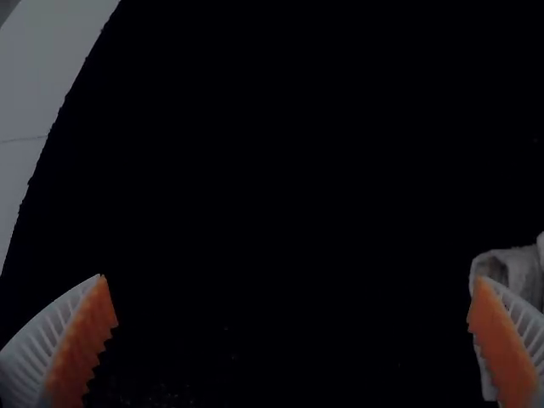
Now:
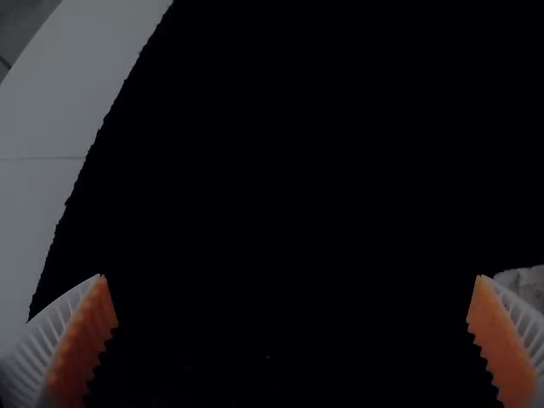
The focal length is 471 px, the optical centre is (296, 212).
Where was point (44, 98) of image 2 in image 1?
[11, 82]
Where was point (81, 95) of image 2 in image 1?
[45, 76]
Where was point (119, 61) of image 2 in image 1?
[82, 40]
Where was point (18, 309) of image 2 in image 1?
out of view
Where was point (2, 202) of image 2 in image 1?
out of view
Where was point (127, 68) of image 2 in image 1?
[89, 46]
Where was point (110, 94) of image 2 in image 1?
[73, 72]
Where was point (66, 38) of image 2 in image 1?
[33, 22]
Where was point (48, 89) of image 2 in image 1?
[15, 73]
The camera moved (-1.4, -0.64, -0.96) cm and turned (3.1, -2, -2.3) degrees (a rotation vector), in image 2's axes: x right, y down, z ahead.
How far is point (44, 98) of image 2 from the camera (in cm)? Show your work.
In image 1: (11, 82)
Lens distortion: too large to triangulate
Depth ≈ 37.2 cm
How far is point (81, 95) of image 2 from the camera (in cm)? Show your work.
In image 1: (45, 76)
Lens distortion: too large to triangulate
Depth ≈ 36.4 cm
